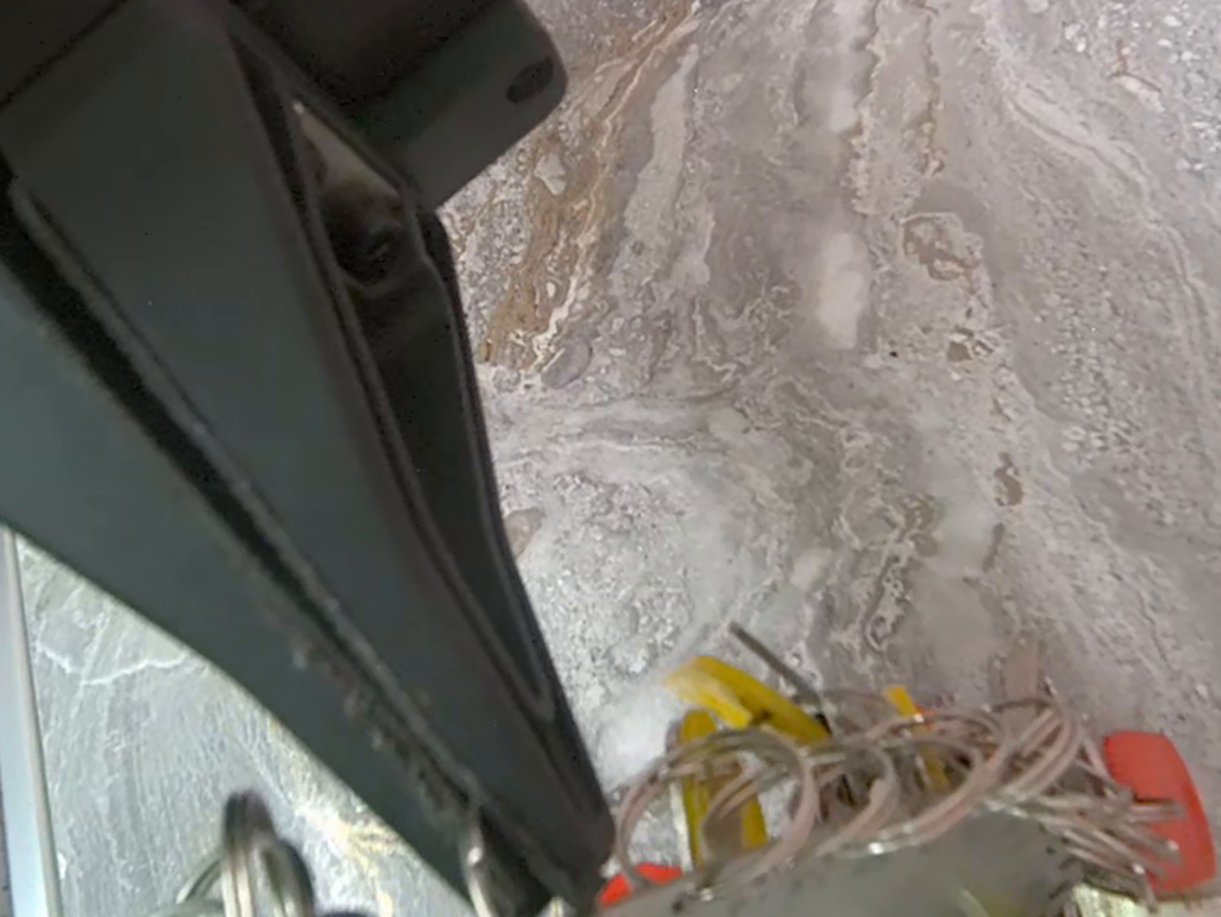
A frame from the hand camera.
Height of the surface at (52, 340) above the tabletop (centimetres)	17.1
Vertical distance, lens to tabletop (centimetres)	23.3
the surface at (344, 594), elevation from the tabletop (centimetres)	15.0
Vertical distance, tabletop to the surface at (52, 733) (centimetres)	0.0
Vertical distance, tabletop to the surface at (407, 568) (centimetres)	14.9
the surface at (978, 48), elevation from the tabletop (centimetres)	0.0
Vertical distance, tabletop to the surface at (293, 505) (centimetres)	15.6
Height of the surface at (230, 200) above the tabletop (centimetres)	17.2
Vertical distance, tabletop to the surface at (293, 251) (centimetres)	16.8
